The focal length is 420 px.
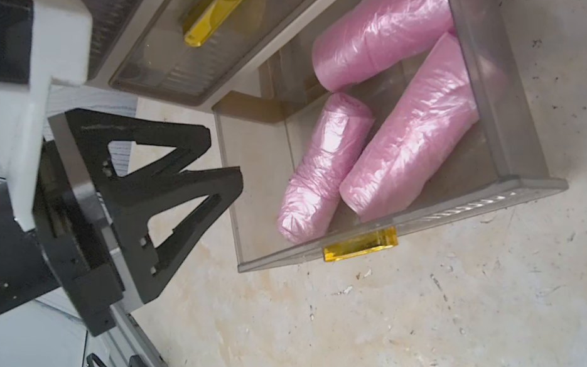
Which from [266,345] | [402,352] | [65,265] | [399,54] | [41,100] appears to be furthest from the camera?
[266,345]

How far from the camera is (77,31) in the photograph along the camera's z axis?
5.80 inches

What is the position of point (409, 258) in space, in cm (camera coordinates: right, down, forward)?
(7.1, 4.4, 26.5)

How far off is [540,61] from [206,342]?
1.226 feet

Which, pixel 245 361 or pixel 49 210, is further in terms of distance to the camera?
pixel 245 361

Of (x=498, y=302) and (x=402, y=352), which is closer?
(x=498, y=302)

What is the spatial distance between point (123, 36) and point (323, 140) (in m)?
0.13

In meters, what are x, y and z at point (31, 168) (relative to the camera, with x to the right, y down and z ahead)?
(-0.105, -0.005, 0.164)

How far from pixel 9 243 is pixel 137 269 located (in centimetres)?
5.5

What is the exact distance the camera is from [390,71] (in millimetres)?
277

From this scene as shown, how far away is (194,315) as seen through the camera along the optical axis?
45.8cm

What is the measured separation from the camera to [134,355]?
0.54 m

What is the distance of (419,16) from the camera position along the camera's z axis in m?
0.21

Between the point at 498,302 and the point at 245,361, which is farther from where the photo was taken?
the point at 245,361

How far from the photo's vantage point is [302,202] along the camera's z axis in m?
0.28

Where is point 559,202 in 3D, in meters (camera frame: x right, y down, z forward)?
(0.126, 0.009, 0.207)

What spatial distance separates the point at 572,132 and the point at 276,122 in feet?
0.67

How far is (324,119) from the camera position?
0.27 m

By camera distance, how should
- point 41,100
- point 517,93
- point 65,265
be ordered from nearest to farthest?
point 41,100
point 65,265
point 517,93

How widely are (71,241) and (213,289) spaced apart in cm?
27.1

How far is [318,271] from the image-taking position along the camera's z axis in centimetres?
32.5

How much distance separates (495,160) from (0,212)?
0.21m

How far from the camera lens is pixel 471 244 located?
23.7 centimetres
